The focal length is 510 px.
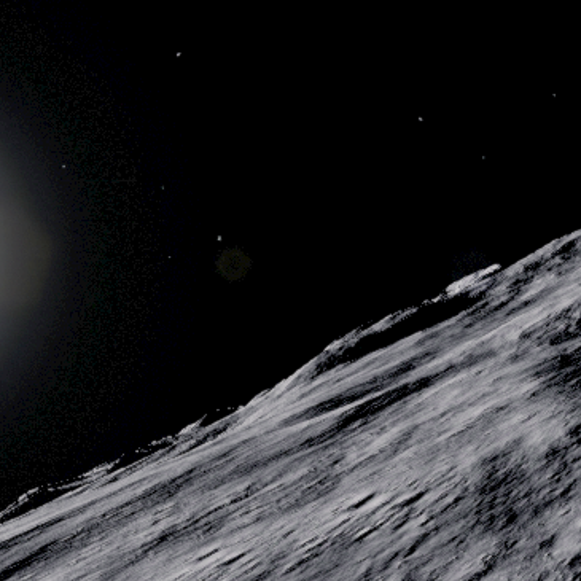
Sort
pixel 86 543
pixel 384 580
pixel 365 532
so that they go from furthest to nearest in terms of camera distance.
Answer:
pixel 86 543
pixel 365 532
pixel 384 580

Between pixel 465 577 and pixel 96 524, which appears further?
pixel 96 524

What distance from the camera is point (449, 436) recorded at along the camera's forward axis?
23.8 m

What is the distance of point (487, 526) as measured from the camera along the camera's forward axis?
43.5ft

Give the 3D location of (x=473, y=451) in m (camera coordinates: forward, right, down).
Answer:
(20.10, 7.44, 6.45)

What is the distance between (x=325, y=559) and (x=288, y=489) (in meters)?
12.9

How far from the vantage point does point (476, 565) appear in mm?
11510

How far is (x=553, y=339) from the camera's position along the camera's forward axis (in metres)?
40.9

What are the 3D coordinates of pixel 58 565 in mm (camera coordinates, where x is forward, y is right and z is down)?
(37206, -15501, 18697)

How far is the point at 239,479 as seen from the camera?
38.8m

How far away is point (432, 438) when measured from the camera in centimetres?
2504

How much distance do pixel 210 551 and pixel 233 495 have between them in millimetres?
10550

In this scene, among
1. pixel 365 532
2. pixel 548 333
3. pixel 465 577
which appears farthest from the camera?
pixel 548 333

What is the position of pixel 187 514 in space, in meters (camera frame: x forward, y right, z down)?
(34.81, -6.51, 14.66)

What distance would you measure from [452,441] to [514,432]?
3.42 metres

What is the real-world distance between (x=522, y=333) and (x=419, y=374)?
11633 millimetres

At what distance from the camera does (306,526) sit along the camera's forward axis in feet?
68.6

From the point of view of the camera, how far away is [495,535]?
12511 millimetres

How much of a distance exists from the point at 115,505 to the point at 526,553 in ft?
160

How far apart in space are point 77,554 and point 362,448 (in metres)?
22.4

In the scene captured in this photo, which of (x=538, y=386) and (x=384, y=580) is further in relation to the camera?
(x=538, y=386)

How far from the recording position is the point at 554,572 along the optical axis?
9816mm

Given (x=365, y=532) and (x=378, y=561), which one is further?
(x=365, y=532)
